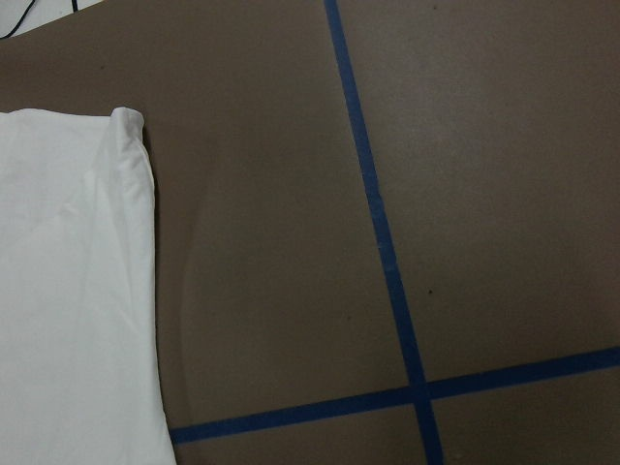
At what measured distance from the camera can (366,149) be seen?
0.323 meters

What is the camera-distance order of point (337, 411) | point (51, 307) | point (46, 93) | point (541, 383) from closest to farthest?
1. point (541, 383)
2. point (337, 411)
3. point (51, 307)
4. point (46, 93)

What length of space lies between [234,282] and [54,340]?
5.84 inches

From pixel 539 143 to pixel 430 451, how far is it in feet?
0.671

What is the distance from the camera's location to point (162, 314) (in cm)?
32.6

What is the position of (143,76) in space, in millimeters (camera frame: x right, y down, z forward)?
(-147, -137, 395)

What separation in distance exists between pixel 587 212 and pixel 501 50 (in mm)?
129

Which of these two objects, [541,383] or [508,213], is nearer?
[541,383]

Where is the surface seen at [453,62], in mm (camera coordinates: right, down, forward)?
(103, -122, 324)

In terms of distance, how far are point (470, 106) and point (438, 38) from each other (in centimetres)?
6.2

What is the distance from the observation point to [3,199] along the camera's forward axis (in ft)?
1.300

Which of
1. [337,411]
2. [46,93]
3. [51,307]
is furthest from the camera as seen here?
[46,93]

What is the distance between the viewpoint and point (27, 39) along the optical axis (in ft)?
1.464

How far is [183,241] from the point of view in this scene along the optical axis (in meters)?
0.339

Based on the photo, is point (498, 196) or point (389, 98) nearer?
point (498, 196)

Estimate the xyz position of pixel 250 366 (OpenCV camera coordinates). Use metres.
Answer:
(-0.041, 0.091, 0.300)

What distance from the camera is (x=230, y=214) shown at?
33.5 centimetres

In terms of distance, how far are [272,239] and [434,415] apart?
0.154 metres

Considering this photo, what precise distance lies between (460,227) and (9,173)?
38.9cm

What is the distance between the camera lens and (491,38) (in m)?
0.322

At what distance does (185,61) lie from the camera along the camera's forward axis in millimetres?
387

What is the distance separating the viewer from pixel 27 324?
0.350 metres
